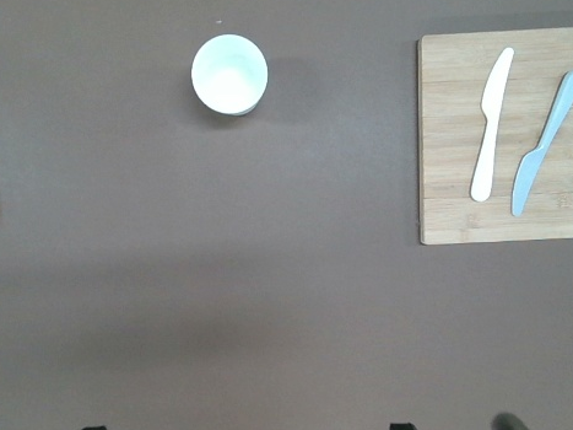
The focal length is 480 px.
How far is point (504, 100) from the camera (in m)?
0.548
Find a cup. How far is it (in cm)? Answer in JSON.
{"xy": [230, 73], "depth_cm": 48.2}
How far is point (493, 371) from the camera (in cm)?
60.1
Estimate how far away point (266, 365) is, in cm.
60.0
